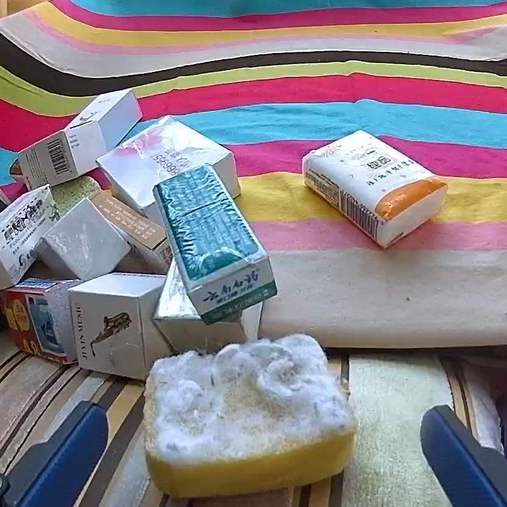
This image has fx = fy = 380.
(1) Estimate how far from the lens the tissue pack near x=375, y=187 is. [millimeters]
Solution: Approximately 187 mm.
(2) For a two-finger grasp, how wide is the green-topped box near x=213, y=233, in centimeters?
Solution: Maybe 3.0 cm.
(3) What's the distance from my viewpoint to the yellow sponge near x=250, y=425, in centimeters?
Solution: 10.4 cm from the camera.
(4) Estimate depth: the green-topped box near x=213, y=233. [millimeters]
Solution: Its depth is about 137 mm.
